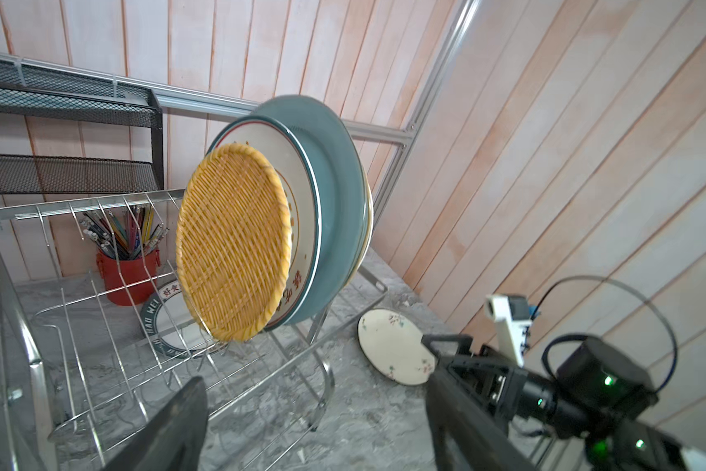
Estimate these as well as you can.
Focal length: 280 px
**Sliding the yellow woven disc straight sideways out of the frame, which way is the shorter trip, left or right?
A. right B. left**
B

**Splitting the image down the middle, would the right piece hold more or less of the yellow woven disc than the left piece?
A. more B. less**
B

